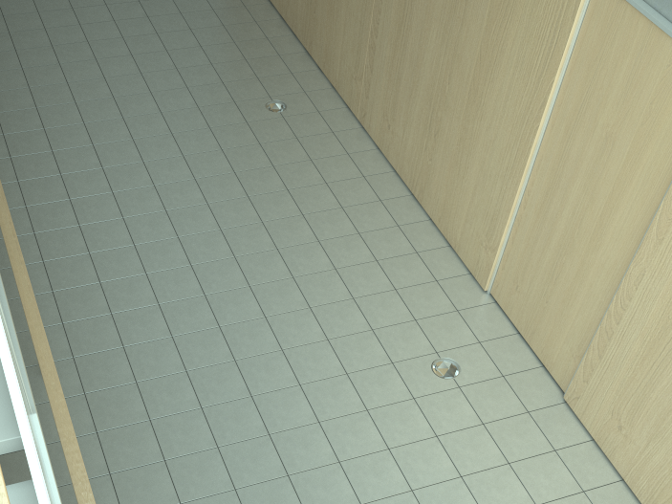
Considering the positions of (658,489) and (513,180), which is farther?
(513,180)

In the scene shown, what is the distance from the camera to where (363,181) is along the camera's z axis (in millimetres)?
6903

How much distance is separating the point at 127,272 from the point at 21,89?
253cm

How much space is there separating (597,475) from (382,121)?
348 cm

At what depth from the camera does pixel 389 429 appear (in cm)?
489

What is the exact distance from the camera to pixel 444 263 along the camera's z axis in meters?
6.20

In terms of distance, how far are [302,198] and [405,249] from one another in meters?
0.93

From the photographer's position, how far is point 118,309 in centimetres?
548

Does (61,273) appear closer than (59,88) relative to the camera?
Yes

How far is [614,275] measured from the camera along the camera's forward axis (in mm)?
4781

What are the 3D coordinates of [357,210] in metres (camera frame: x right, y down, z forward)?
(0.16, -0.28, 6.59)

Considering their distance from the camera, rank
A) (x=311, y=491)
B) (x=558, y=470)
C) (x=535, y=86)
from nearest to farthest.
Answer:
1. (x=311, y=491)
2. (x=558, y=470)
3. (x=535, y=86)

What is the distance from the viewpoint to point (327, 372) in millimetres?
5224

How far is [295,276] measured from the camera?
19.4 feet

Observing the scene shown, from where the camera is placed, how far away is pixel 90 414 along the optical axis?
4.74m

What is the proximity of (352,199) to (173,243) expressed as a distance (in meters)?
1.47

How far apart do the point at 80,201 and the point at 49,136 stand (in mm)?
901

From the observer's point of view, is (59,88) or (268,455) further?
(59,88)

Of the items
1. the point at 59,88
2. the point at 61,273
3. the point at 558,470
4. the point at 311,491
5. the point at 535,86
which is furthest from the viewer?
the point at 59,88

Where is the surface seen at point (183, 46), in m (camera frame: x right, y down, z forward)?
(-1.41, -1.79, 8.28)

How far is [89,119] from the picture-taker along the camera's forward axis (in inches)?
284

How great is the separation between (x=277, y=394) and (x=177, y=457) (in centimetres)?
79

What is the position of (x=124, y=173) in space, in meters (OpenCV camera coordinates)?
(-1.64, -0.58, 6.67)
